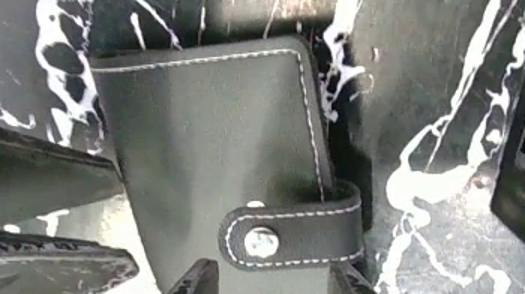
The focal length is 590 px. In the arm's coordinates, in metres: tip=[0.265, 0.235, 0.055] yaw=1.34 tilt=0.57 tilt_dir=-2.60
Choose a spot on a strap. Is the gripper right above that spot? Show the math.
Strap: at (317, 233)
Spot straight below the gripper: (303, 242)
Error right in the image ≈ 0.003 m
Error up in the image ≈ 0.002 m
Image right, in the arm's axes = (cos(yaw), sin(yaw)) = (cos(1.34), sin(1.34)) = (0.229, 0.973)
Image up, in the arm's axes = (-sin(yaw), cos(yaw)) = (-0.973, 0.229)
Move = error right × image right + error up × image up = 0.003 × (0.229, 0.973) + 0.002 × (-0.973, 0.229) = (-0.001, 0.003) m
New position = tip + move = (0.265, 0.235) + (-0.001, 0.003) = (0.264, 0.238) m
Length of the move = √((-0.001)² + 0.003²) = 0.003 m
Lined up (within 0.02 m)? 0.003 < 0.02, so yes
